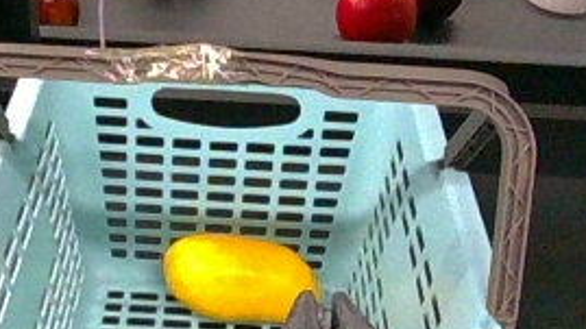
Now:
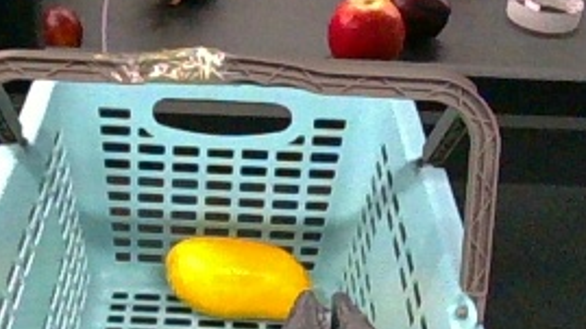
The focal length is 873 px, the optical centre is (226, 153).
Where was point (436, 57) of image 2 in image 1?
[450, 38]
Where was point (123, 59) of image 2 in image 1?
[117, 57]
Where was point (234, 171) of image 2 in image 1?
[237, 165]
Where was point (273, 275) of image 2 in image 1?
[278, 276]
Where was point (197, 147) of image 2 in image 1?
[198, 139]
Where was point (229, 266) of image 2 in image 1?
[232, 267]
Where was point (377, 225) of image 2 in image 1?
[391, 227]
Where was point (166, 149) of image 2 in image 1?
[166, 141]
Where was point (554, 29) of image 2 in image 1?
[572, 9]
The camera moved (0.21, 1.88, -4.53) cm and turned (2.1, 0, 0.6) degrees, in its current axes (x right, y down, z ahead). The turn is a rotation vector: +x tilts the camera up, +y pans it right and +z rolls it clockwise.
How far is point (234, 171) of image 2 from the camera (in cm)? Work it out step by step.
Match in image 1: (237, 165)
Lens distortion: small
Without the rotation = (237, 165) rotated by (-2.1, 0, -0.6) degrees = (237, 197)
Disparity in y = 197 - 171 = 26 px
Pixels from centre = 197 - 153 = 44 px
Depth = (focal length · move down - pixels from centre · move ahead) / disparity = (873 · 1.88 - 44 · (-4.53)) / 26 = (1641.24 - (-199.32)) / 26 = 1840.56 / 26 = 70.8 cm
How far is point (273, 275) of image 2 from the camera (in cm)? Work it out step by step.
Match in image 1: (278, 276)
Lens distortion: small
Without the rotation = (278, 276) rotated by (-2.1, 0, -0.6) degrees = (280, 308)
Disparity in y = 308 - 275 = 33 px
Pixels from centre = 308 - 153 = 155 px
Depth = (focal length · move down - pixels from centre · move ahead) / disparity = (873 · 1.88 - 155 · (-4.53)) / 33 = (1641.24 - (-702.15)) / 33 = 2343.39 / 33 = 71.0 cm
